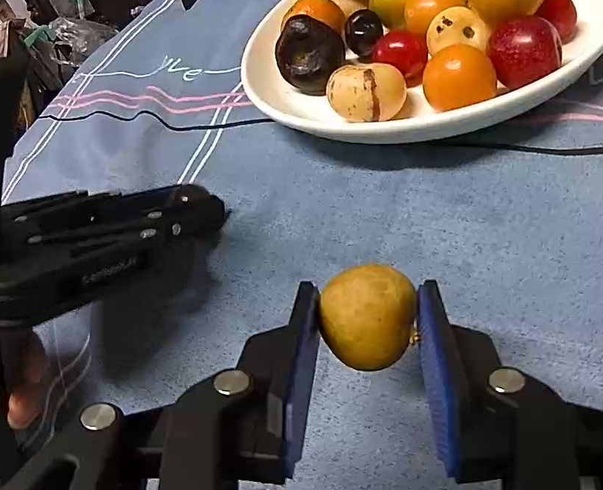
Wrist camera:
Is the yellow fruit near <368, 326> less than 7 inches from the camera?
Yes.
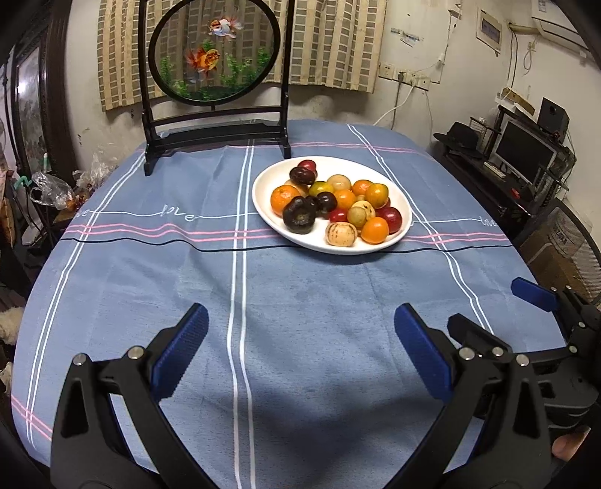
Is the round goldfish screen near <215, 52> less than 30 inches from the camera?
Yes.
